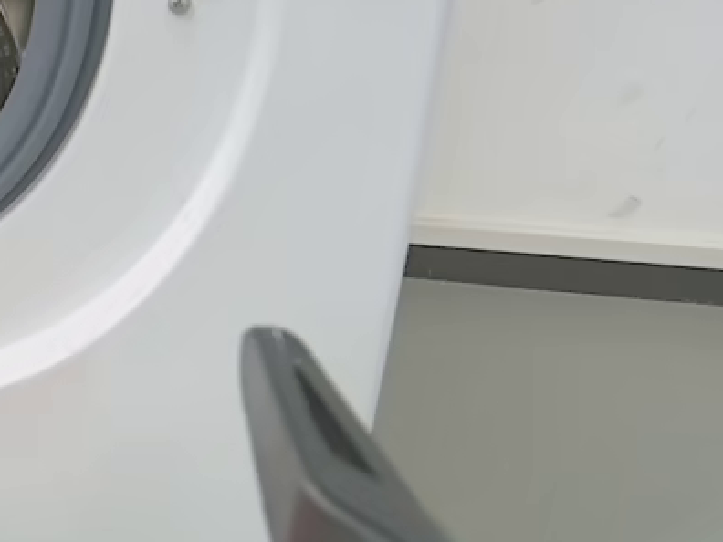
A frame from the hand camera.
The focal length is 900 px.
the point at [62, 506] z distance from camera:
0.493 m.
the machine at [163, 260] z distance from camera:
0.414 m.
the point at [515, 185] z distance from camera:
1.055 m.
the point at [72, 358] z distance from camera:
0.438 m.
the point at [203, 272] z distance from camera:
0.413 m.
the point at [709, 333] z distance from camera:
1.085 m.
